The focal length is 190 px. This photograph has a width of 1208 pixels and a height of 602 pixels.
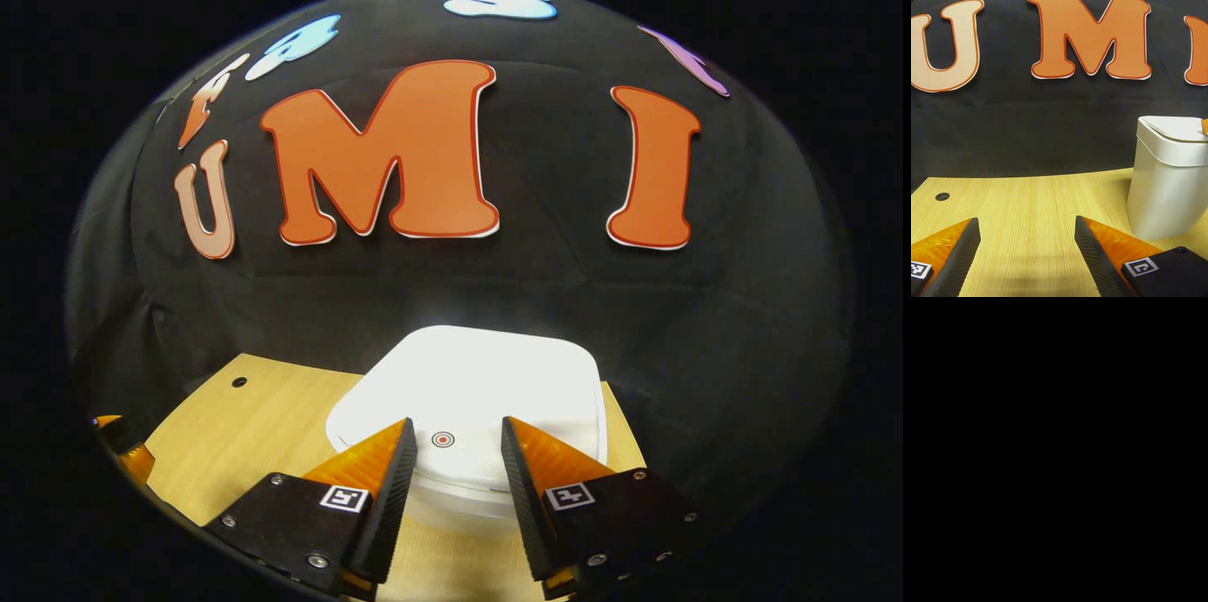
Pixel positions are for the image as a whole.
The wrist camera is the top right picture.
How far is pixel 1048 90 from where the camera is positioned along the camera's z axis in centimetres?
49.9

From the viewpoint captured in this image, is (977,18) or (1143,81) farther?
(1143,81)

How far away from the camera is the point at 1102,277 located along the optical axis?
0.271ft

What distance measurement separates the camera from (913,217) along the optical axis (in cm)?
42.9

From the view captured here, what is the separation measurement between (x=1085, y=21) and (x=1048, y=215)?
613mm

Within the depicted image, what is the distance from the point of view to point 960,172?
0.60 m

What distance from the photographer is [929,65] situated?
391 millimetres

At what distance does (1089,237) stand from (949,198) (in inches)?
22.92

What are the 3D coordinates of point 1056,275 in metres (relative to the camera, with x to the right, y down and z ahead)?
(0.009, 0.298, 0.313)

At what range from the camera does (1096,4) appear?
14.80 inches

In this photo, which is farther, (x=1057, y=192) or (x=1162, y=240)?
(x=1057, y=192)

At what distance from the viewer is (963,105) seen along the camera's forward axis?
48.3cm

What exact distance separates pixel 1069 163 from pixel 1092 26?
1.583ft

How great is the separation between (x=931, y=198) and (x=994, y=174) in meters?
0.25

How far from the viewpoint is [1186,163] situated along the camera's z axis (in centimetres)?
28.8

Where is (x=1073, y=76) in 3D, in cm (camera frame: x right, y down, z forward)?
(4.5, -22.3, 48.7)
